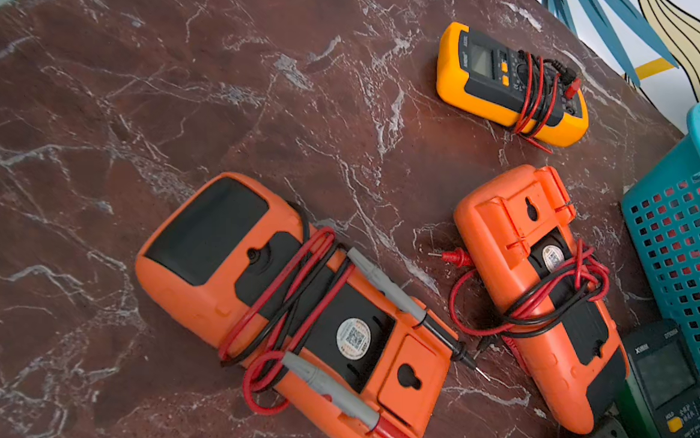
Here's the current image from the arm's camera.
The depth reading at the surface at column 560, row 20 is 45.5 centimeters.
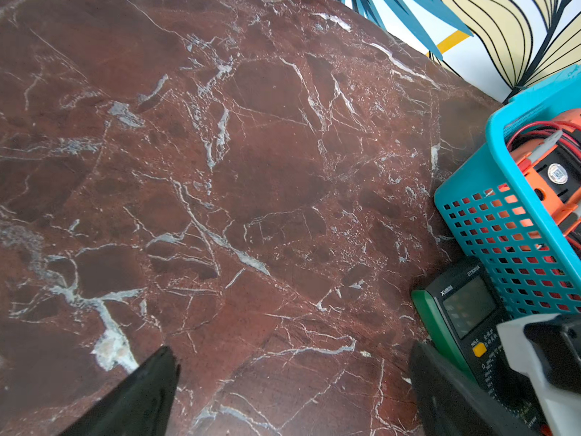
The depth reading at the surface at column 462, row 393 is 6.6 centimeters.
